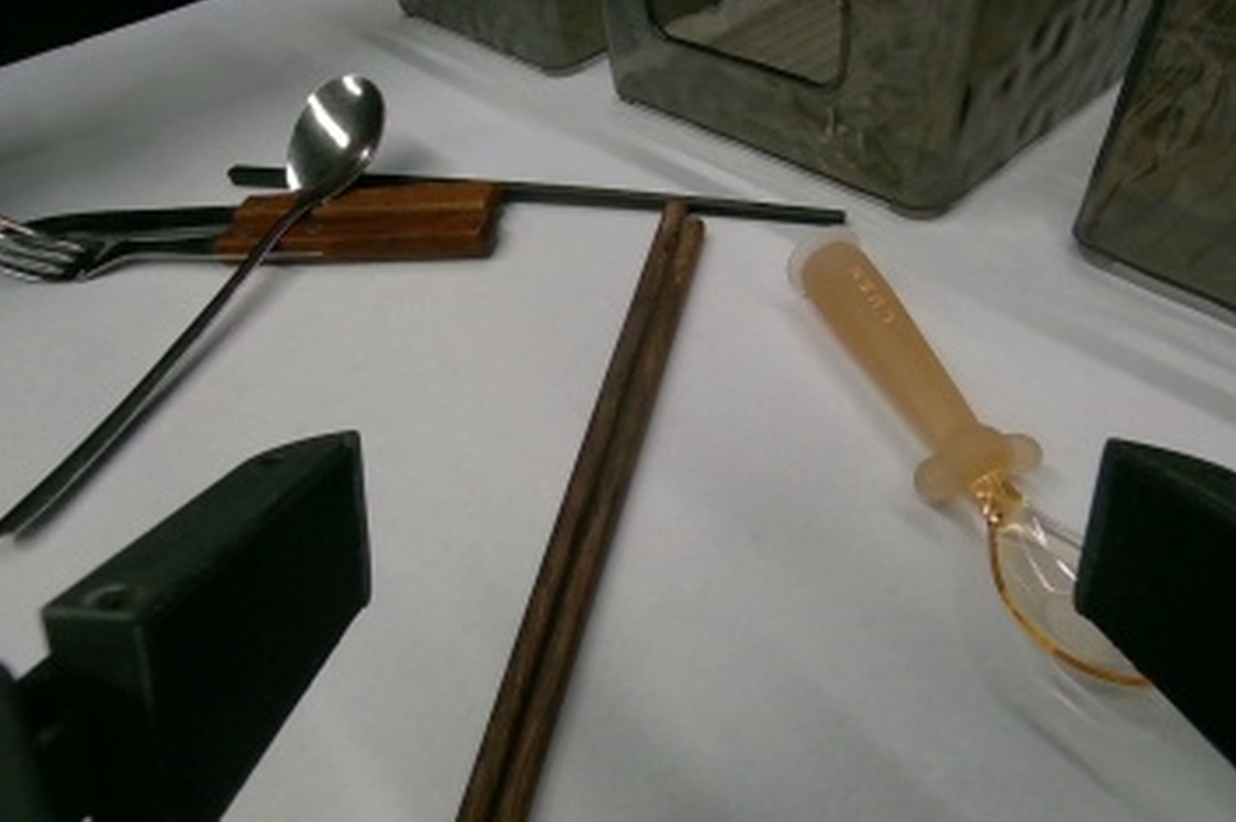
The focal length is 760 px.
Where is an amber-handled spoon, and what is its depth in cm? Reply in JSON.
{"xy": [975, 463], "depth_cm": 15.4}
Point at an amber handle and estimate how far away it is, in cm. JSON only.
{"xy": [418, 218], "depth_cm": 24.6}
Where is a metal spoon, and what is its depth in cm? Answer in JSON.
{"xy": [337, 131], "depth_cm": 26.4}
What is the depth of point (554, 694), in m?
0.14
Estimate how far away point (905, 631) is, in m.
0.14
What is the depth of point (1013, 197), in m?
0.23
